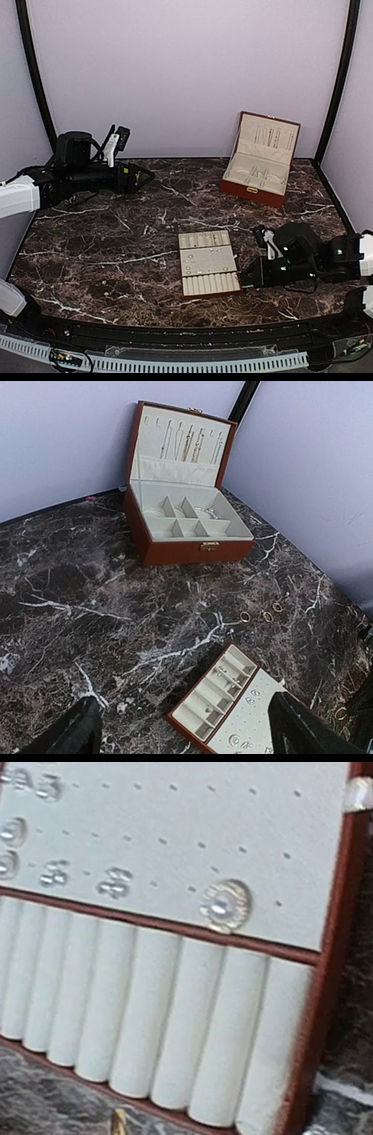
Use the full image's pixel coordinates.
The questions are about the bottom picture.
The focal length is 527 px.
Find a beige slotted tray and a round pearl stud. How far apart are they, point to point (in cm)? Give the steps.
Beige slotted tray: pixel (332, 983), depth ≈ 14.5 cm
Round pearl stud: pixel (226, 905), depth ≈ 15.3 cm
Gap in the image plane ≈ 3.8 cm
Depth gap = 15.3 − 14.5 = 0.8 cm
Total distance = √(gap in the image plane² + depth gap²) = √(3.8² + 0.8²) = 3.9 cm
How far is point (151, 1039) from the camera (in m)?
0.168
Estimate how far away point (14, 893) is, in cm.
21.2
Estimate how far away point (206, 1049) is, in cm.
15.7
